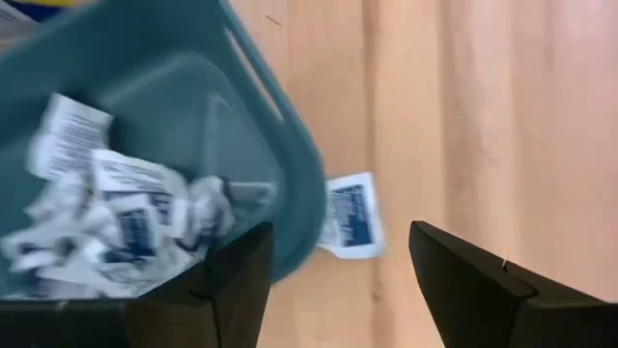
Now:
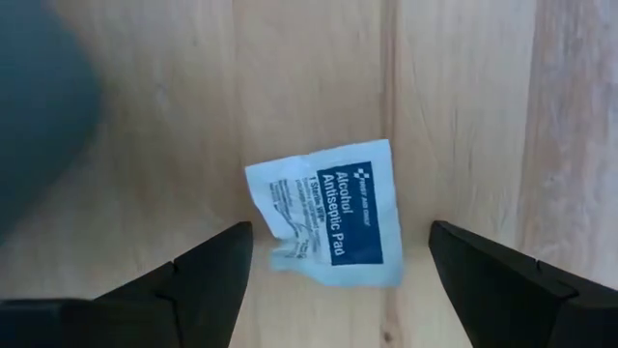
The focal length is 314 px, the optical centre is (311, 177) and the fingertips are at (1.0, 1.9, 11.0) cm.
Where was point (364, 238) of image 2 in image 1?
[360, 229]
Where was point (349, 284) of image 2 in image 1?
[352, 258]
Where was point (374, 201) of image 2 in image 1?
[364, 207]
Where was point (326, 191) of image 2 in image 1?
[338, 202]
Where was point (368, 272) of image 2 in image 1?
[363, 250]
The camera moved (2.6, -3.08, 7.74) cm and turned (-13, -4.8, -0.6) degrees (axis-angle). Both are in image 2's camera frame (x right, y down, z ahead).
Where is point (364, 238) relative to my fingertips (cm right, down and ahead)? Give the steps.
Match in image 1: (360, 229)
Lens distortion: small
Without the rotation = (360, 229) rotated by (13, 4.8, 0.6) degrees = (387, 158)
Disparity in y = 158 - 238 = -80 px
Pixels from centre = 158 - 177 = -19 px
Depth = (focal length · move down - pixels from centre · move ahead) / disparity = (314 · (-3.08) - (-19) · 7.74) / (-80) = (-967.12 - (-147.06)) / (-80) = -820.06 / (-80) = 10.3 cm
Right of the camera = (x - centre x) · depth / focal length = (364 - 311) · 10.3 / 314 = 1.7 cm
Down from the camera = (y - centre y) · depth / focal length = (238 - 177) · 10.3 / 314 = 2.0 cm
Offset = (right, down, depth) - fingertips = (1.7, 2.0, 10.3) - (1.0, 1.9, 11.0) = (0.7, 0.1, -0.7) cm
Would the fingertips close on that exact spot? yes
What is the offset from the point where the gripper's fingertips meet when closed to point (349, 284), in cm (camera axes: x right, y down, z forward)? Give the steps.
Match in image 1: (352, 258)
Lens distortion: small
Without the rotation = (352, 258) rotated by (13, 4.8, 0.6) degrees = (377, 186)
Disparity in y = 186 - 284 = -98 px
Pixels from centre = 186 - 177 = 9 px
Depth = (focal length · move down - pixels from centre · move ahead) / disparity = (314 · (-3.08) - 9 · 7.74) / (-98) = (-967.12 - 69.66) / (-98) = -1036.78 / (-98) = 10.6 cm
Right of the camera = (x - centre x) · depth / focal length = (349 - 311) · 10.6 / 314 = 1.3 cm
Down from the camera = (y - centre y) · depth / focal length = (284 - 177) · 10.6 / 314 = 3.6 cm
Offset = (right, down, depth) - fingertips = (1.3, 3.6, 10.6) - (1.0, 1.9, 11.0) = (0.3, 1.7, -0.4) cm
Would the fingertips close on that exact spot? maybe
